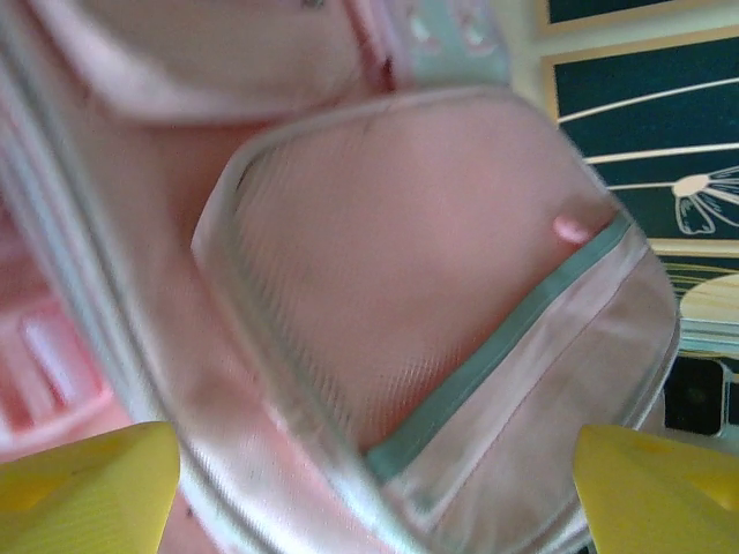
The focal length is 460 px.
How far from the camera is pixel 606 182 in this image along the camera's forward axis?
0.562 meters

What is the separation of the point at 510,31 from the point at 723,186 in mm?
314

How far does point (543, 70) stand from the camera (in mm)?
444

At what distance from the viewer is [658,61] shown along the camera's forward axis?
0.407 meters

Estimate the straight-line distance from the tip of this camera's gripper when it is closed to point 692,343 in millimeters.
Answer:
910

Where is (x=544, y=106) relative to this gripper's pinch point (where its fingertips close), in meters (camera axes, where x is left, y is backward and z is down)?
(-0.186, -0.388, -0.218)

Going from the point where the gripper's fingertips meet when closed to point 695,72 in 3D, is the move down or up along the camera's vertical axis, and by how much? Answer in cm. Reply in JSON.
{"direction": "up", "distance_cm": 22.1}

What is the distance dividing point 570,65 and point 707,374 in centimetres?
31.6

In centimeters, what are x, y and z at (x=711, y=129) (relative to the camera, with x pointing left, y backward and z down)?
(-34.5, -45.3, -15.0)

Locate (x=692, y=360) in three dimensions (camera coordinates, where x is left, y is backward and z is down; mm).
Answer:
(-187, -260, 46)

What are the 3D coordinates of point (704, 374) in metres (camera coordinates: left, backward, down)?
(-0.189, -0.254, 0.053)

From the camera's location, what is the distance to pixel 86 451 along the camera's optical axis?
0.251ft

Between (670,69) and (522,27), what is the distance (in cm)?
14.0

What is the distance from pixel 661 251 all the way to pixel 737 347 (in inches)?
11.25

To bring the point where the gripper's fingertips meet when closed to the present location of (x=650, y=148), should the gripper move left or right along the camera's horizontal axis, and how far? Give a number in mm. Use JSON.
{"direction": "right", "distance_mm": 309}

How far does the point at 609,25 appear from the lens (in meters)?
0.389

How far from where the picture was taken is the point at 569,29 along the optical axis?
1.317ft

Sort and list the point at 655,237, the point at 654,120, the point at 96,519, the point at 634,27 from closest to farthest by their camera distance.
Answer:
the point at 96,519
the point at 634,27
the point at 654,120
the point at 655,237

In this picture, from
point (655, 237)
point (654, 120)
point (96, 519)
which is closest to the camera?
point (96, 519)

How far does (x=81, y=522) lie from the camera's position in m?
0.064

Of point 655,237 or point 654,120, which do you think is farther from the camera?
point 655,237

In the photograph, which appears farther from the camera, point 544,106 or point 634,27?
point 544,106

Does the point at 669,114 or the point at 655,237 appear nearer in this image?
the point at 669,114

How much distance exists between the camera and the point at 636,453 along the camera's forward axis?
0.077 metres

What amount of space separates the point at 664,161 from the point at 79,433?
0.586 metres

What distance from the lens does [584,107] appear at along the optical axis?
1.551ft

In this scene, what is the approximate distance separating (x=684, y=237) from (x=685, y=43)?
0.309m
